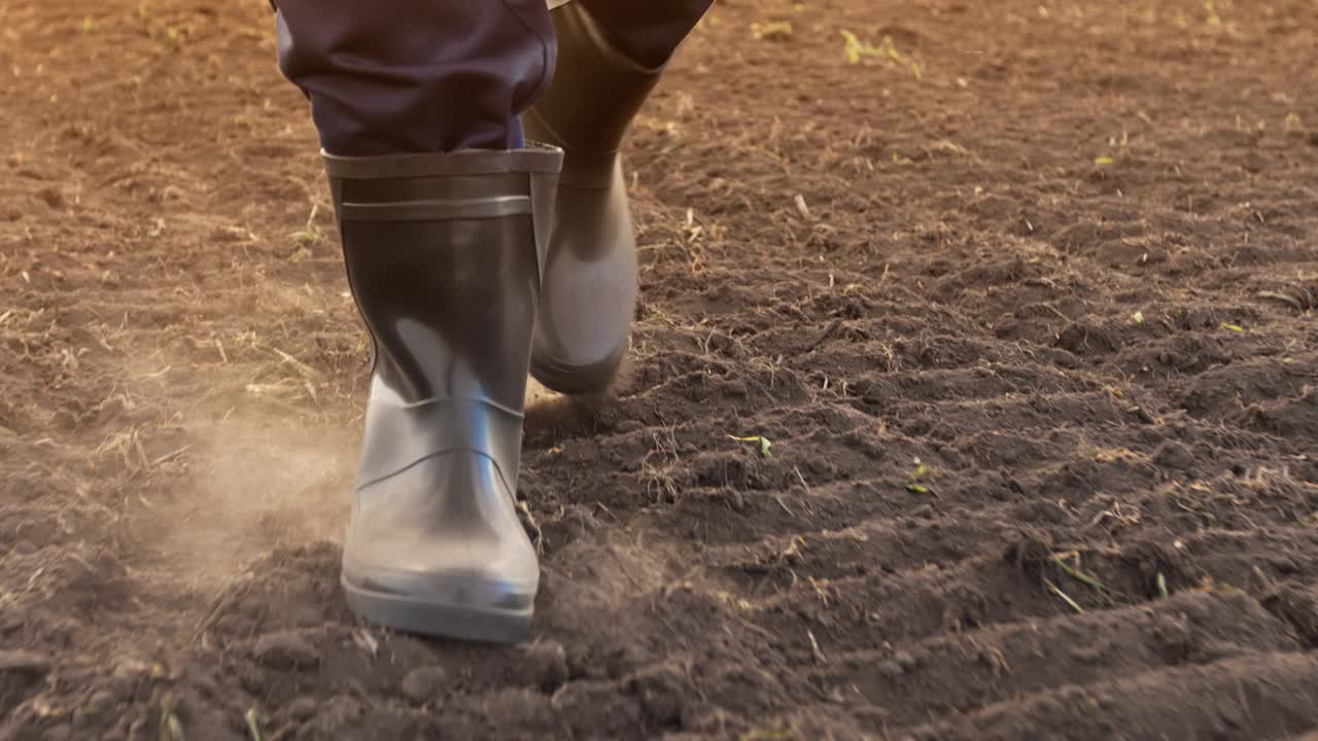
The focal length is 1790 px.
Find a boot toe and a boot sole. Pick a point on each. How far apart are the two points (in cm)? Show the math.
Boot toe: at (441, 554), depth ≈ 106.2 cm
Boot sole: at (439, 618), depth ≈ 104.9 cm
Gap in the image plane ≈ 3.6 cm
Depth gap = 106.2 − 104.9 = 1.3 cm
Distance = √(gap in the image plane² + depth gap²) = √(3.6² + 1.3²) = 3.8 cm
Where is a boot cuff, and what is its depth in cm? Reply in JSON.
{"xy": [447, 164], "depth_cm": 106.8}
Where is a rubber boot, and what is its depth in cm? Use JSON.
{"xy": [445, 385], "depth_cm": 111.9}
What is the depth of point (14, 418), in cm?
133.2
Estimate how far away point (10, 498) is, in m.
1.209
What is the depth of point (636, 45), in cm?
127.0
